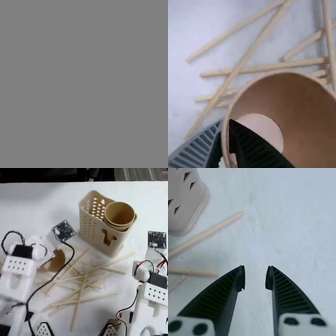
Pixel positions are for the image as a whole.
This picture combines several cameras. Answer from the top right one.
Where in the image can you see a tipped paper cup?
(303, 119)

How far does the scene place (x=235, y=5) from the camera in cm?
21.1

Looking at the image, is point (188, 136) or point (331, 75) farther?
point (188, 136)

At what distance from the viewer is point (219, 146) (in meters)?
0.11

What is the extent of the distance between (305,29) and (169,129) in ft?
0.60

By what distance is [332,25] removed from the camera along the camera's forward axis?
0.619 feet

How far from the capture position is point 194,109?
229 mm

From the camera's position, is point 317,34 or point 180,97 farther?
point 180,97

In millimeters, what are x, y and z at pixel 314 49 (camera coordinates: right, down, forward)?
(56, -31, 193)

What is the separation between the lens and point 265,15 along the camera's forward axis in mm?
204

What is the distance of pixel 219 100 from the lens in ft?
0.72

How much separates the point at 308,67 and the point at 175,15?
0.506 ft

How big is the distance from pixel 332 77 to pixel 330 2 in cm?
6.6

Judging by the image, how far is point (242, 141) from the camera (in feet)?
0.36

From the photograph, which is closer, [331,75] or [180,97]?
[331,75]

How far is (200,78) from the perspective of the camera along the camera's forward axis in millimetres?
226

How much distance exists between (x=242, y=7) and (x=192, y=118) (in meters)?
0.13

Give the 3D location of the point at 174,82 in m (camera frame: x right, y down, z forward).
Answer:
(-0.089, -0.001, 0.235)
